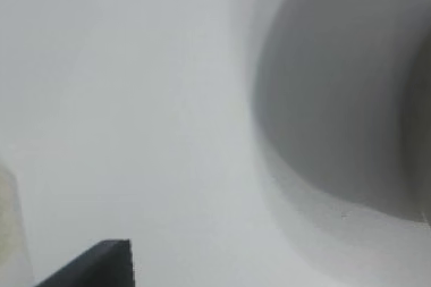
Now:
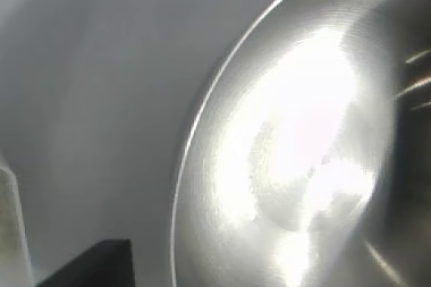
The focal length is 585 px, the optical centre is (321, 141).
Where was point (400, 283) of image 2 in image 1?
moved
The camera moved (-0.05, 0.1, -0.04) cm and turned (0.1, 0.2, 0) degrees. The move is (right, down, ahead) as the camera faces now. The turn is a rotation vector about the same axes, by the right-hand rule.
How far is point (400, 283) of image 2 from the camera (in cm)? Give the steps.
Match in image 1: it moved, so can't triangulate
Depth ≈ 32.0 cm
